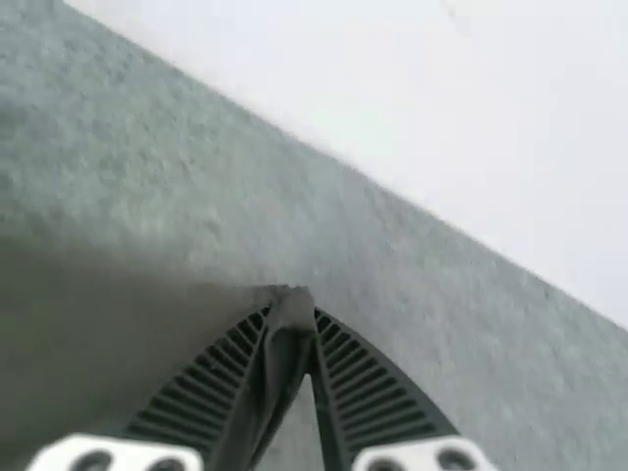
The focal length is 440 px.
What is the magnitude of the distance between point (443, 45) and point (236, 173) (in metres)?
0.15

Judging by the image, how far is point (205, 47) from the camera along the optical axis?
11.45 inches

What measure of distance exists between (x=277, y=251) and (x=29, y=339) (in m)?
0.14

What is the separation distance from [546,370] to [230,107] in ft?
1.05

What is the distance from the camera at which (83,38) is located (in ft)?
0.90

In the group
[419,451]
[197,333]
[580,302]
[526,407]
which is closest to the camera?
[419,451]

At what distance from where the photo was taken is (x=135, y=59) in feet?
0.94

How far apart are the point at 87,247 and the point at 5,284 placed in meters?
0.04

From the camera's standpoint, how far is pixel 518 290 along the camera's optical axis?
0.38m

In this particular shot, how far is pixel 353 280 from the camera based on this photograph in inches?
11.98

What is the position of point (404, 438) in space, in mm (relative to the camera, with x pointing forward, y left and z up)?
(82, -15, -37)

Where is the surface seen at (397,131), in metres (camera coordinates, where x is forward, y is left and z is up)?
(0.313, -0.052, 0.074)

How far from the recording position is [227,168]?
290 mm

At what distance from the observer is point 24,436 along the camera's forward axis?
19.2cm

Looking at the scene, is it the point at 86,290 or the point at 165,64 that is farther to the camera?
the point at 165,64

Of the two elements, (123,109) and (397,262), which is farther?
(397,262)

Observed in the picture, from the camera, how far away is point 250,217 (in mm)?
285

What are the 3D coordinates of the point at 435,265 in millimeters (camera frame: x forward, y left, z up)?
(346, -87, -23)

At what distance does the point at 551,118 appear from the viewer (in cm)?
27.9

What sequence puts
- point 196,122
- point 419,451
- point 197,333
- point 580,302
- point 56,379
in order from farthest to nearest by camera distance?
1. point 580,302
2. point 196,122
3. point 197,333
4. point 56,379
5. point 419,451

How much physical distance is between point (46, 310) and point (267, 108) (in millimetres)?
188

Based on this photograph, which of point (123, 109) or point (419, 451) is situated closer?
point (419, 451)

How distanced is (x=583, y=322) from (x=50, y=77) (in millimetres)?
456
